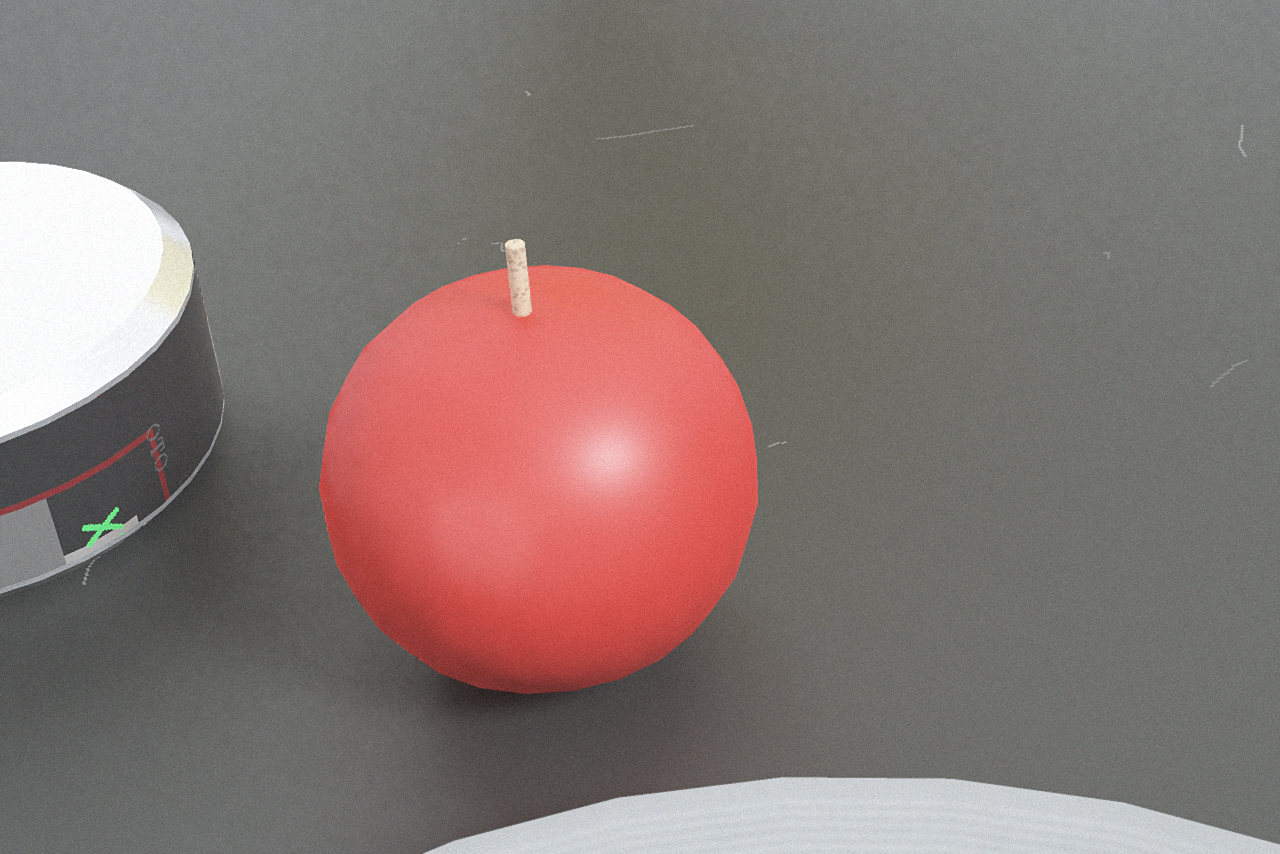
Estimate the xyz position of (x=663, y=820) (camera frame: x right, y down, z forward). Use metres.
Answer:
(0.003, 0.046, 0.218)

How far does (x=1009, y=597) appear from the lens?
0.275 meters

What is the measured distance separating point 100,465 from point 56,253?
40 millimetres

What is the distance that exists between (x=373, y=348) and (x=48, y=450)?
0.189 feet

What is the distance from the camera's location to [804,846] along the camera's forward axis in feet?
0.710

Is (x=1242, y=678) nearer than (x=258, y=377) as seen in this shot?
Yes

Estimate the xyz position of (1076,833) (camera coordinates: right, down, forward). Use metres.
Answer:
(0.050, 0.046, 0.214)

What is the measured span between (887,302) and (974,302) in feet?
0.051

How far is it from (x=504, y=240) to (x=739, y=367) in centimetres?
6.3

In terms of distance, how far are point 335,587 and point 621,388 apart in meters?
0.073

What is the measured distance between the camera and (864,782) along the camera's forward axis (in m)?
0.221

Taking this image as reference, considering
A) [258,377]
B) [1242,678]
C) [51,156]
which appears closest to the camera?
[1242,678]

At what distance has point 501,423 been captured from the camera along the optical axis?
0.231 meters

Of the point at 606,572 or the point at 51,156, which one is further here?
the point at 51,156

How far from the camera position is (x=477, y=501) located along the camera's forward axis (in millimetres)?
230

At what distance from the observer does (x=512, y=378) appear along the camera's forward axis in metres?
0.234

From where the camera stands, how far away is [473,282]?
0.252 meters

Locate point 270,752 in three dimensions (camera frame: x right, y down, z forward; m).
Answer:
(-0.051, 0.045, 0.259)

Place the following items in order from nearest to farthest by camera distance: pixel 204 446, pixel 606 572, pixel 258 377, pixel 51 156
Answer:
pixel 606 572, pixel 204 446, pixel 258 377, pixel 51 156

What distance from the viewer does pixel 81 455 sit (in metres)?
0.278

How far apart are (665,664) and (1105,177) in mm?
158

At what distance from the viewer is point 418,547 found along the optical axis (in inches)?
9.22
